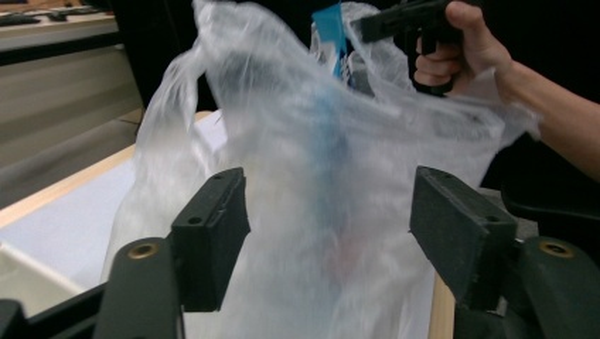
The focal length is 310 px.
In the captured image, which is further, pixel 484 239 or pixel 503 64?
pixel 503 64

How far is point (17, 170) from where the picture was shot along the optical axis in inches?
63.68

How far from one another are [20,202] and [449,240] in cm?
59.1

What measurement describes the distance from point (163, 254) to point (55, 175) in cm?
198.4

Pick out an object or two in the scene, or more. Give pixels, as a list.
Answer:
- bag (319, 163)

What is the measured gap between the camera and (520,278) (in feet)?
0.204

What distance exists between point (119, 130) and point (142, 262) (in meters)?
2.333

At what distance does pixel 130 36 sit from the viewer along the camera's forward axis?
50.96 inches

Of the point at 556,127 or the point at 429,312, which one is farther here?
the point at 556,127

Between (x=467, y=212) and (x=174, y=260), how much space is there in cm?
6.9

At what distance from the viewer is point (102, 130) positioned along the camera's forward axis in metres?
2.045

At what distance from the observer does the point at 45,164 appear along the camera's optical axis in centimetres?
167.7

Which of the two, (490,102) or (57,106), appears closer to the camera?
(490,102)

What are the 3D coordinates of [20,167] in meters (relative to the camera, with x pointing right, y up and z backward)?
(-1.504, 0.007, -1.642)

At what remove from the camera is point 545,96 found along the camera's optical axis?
339 mm

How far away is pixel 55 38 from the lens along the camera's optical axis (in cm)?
113.1

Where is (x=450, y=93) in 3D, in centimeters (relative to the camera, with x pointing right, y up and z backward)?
(18.4, 9.1, -37.0)

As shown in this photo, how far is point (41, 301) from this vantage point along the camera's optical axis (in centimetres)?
26.8
